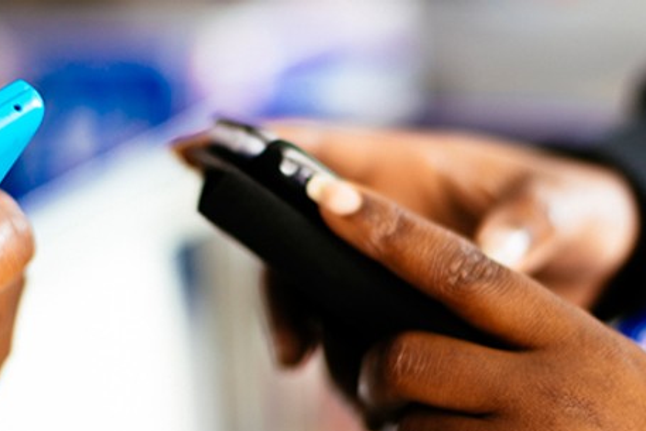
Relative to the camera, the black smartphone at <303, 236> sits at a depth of 428 mm.
